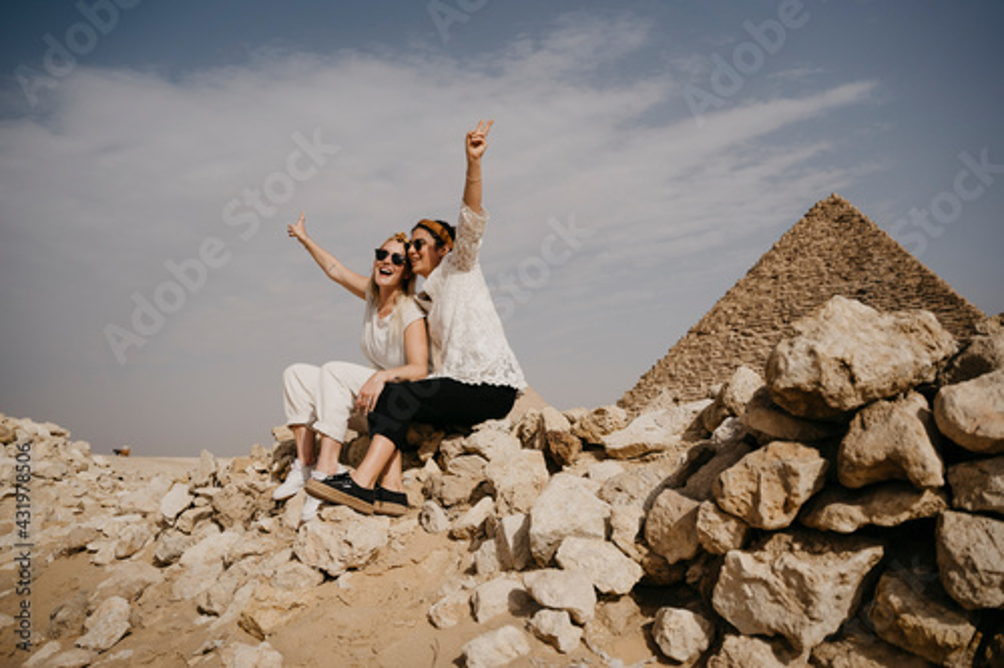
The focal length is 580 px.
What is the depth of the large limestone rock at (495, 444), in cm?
373.0
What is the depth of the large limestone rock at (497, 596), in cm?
253.1
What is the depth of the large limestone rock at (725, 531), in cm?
226.8
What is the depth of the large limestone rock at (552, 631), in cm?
226.4
